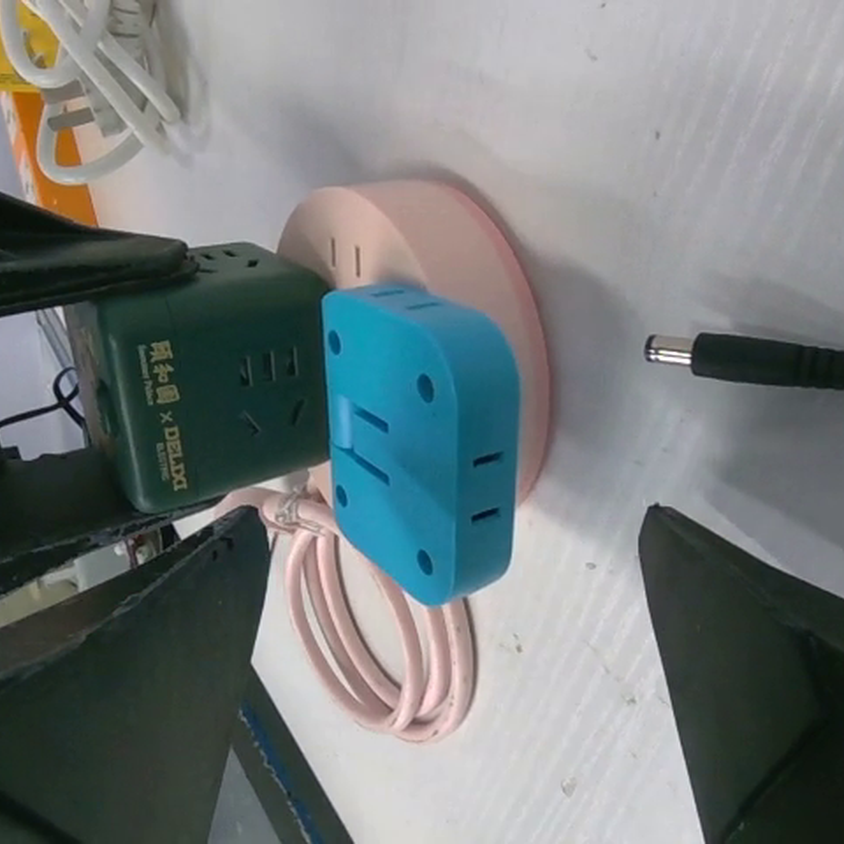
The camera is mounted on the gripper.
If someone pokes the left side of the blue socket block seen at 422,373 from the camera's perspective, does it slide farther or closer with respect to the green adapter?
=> Farther
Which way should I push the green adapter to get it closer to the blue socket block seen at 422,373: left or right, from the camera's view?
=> Right
